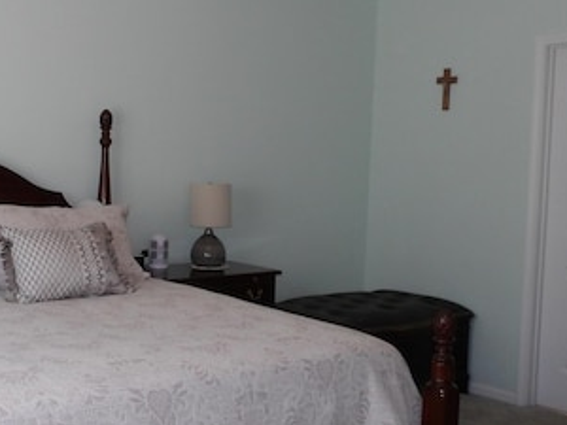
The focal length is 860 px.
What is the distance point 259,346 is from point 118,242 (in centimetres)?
141

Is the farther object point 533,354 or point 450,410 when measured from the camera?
point 533,354

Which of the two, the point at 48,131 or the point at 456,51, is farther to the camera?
the point at 456,51

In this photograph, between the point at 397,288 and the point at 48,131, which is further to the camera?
the point at 397,288

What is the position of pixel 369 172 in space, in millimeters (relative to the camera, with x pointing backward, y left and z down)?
(-5687, -555, -260)

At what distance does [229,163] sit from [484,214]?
1.51m

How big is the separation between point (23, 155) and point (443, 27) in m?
2.66

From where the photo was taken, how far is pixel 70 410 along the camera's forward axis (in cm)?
196

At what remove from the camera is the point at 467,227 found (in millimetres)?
5181

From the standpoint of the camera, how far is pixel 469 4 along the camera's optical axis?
16.9ft

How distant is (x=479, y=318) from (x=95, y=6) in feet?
9.19

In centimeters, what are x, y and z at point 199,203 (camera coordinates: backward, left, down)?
(-445, 44, -5)

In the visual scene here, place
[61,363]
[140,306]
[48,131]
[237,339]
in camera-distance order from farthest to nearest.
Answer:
[48,131]
[140,306]
[237,339]
[61,363]

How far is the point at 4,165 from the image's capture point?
3969 millimetres

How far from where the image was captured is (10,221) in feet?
11.3

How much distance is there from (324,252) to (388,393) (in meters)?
2.84

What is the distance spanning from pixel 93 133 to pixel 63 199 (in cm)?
39

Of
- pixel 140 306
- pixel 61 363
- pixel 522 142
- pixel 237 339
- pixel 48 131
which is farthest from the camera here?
pixel 522 142

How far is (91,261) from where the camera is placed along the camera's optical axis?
3.33m

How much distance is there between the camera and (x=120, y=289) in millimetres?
3410

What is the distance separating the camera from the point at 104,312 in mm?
2996

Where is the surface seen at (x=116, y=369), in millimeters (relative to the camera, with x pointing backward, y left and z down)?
(-2195, 434, 407)

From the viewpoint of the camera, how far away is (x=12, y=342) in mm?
2428
